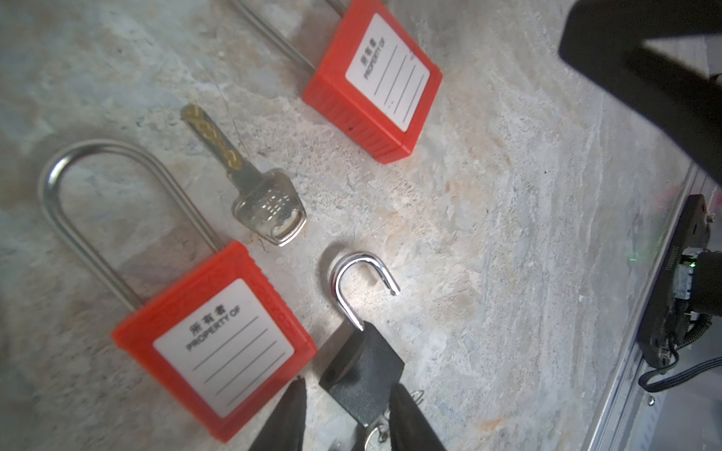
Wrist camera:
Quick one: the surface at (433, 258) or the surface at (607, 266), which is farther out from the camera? The surface at (607, 266).
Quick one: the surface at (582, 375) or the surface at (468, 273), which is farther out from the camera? The surface at (582, 375).
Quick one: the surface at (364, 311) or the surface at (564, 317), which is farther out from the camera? The surface at (564, 317).
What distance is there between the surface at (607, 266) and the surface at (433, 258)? 215 millimeters.
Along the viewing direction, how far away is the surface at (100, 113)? 76 millimeters.
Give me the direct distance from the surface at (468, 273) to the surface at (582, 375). 178 millimeters.
